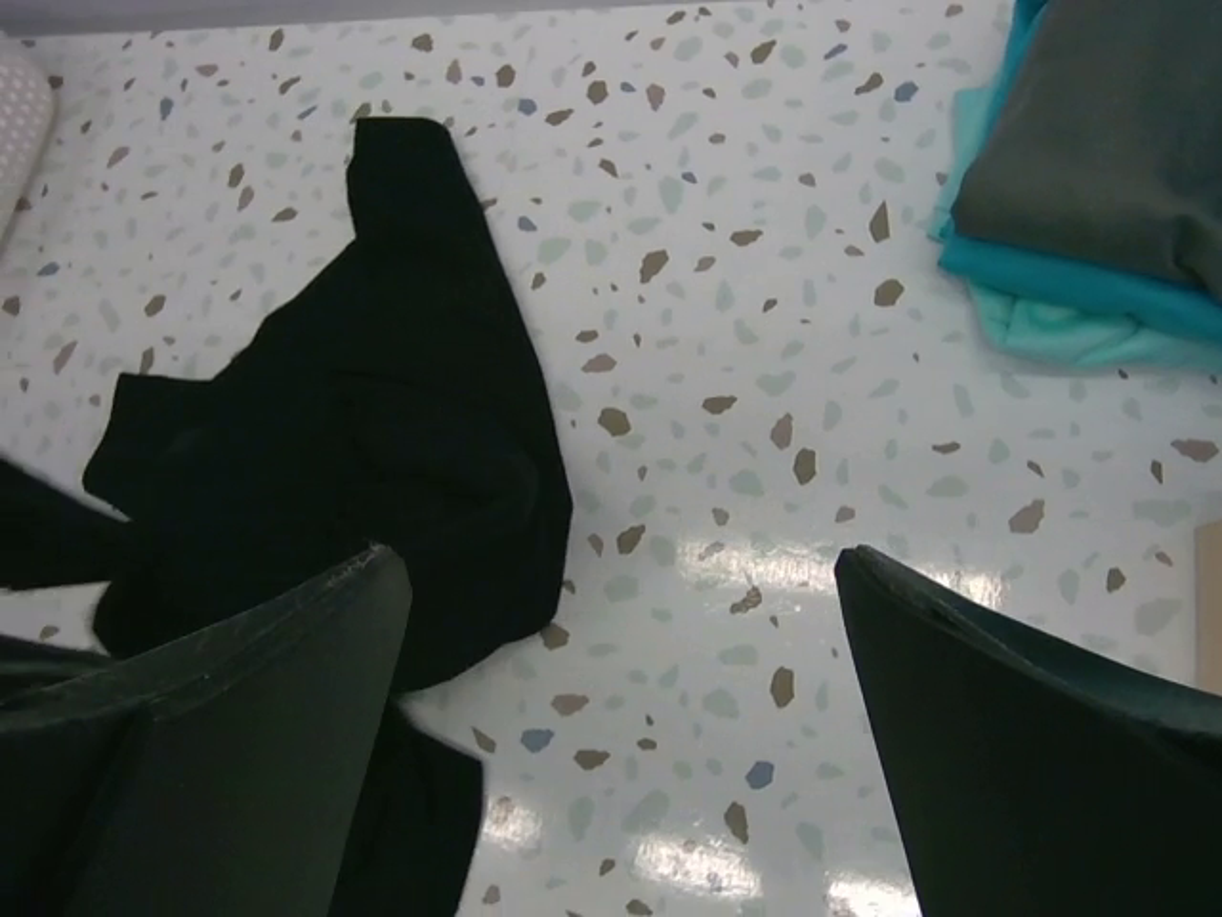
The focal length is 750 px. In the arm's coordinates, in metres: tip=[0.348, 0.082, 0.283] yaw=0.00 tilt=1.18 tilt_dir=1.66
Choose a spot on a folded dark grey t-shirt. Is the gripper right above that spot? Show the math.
Folded dark grey t-shirt: pixel (1117, 155)
Going straight down, the gripper lands at: (729, 647)
Offset right in the picture ≈ 0.186 m
Offset up in the picture ≈ 0.200 m
Picture right, in the arm's axes = (cos(yaw), sin(yaw)) = (cos(0.00), sin(0.00)) = (1.000, 0.000)
Picture up, in the arm's axes = (-sin(yaw), cos(yaw)) = (0.000, 1.000)
Move = offset right × picture right + offset up × picture up = 0.186 × (1.000, 0.000) + 0.200 × (0.000, 1.000) = (0.186, 0.200) m
Goal = tip + move = (0.348, 0.082) + (0.186, 0.200) = (0.534, 0.282) m
Distance to move = √(0.186² + 0.200²) = 0.273 m
Lined up (within 0.02 m)? 0.273 ≥ 0.02, so no
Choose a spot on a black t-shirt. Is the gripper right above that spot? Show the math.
Black t-shirt: pixel (365, 440)
Going straight down, the gripper lands at: (729, 647)
Offset right in the picture ≈ -0.222 m
Offset up in the picture ≈ 0.130 m
Picture right, in the arm's axes = (cos(yaw), sin(yaw)) = (cos(0.00), sin(0.00)) = (1.000, 0.000)
Picture up, in the arm's axes = (-sin(yaw), cos(yaw)) = (0.000, 1.000)
Move = offset right × picture right + offset up × picture up = -0.222 × (1.000, 0.000) + 0.130 × (0.000, 1.000) = (-0.222, 0.130) m
Goal = tip + move = (0.348, 0.082) + (-0.222, 0.130) = (0.126, 0.212) m
Distance to move = √((-0.222)² + 0.130²) = 0.257 m
Lined up (within 0.02 m)? 0.257 ≥ 0.02, so no
